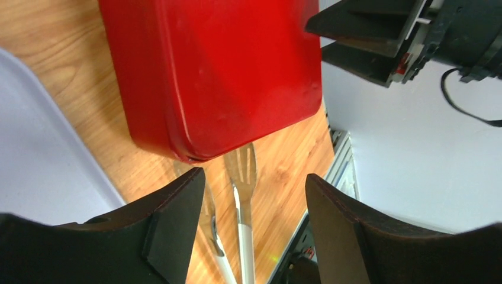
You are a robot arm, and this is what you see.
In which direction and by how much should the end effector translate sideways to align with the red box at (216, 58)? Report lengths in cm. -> Left: 2.5 cm
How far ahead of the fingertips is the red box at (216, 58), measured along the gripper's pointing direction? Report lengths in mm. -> 64 mm
